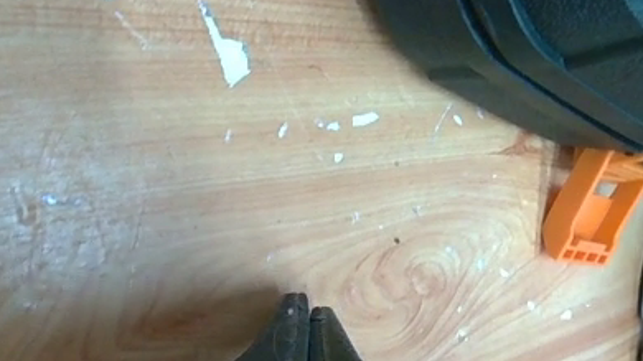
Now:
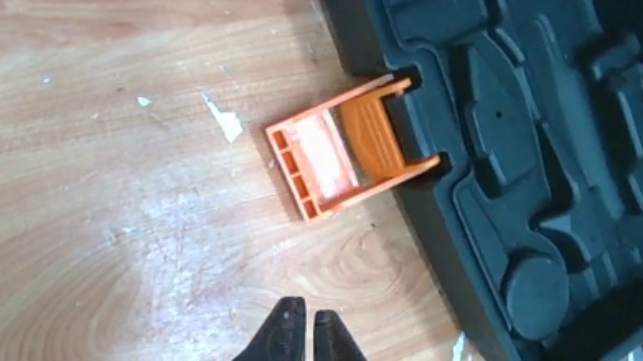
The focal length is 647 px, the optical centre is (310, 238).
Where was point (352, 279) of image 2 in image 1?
[362, 313]
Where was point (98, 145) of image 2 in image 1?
[18, 46]
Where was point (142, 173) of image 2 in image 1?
[88, 109]
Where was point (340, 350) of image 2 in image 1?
on the gripper
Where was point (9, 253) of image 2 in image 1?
out of view
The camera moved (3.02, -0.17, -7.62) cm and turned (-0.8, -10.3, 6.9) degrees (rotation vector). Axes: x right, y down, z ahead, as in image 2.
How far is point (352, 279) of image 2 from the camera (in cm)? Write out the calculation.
Match in image 1: (362, 313)
Lens distortion: small
With the camera's turn undone = (362, 313) rotated by (0.8, 10.3, -6.9) degrees = (490, 292)
Shift in x = 490 - 352 = 138 px
Pixels from centre = 490 - 310 = 180 px
Depth = (focal length × move right - pixels from centre × move ahead) / shift = (647 × 3.02 - 180 × (-7.62)) / 138 = (1953.94 - (-1371.6)) / 138 = 3325.54 / 138 = 24.1 cm
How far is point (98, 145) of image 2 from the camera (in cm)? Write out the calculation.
Match in image 1: (18, 46)
Lens distortion: small
With the camera's turn undone = (18, 46) rotated by (0.8, 10.3, -6.9) degrees = (128, 76)
Shift in y = 76 - 145 = -69 px
Pixels from centre = 76 - 238 = -162 px
Depth = (focal length × move down - pixels from centre × move ahead) / shift = (647 × (-0.17) - (-162) × (-7.62)) / (-69) = (-109.99 - 1234.44) / (-69) = -1344.43 / (-69) = 19.5 cm
